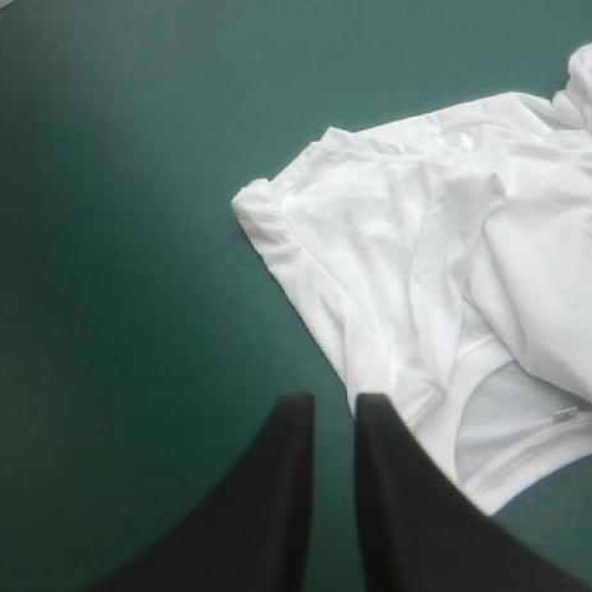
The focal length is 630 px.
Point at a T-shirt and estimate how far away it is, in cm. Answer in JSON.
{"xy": [502, 252], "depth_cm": 43.9}
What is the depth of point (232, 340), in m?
0.45
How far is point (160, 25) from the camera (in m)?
0.56
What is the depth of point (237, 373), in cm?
43.6
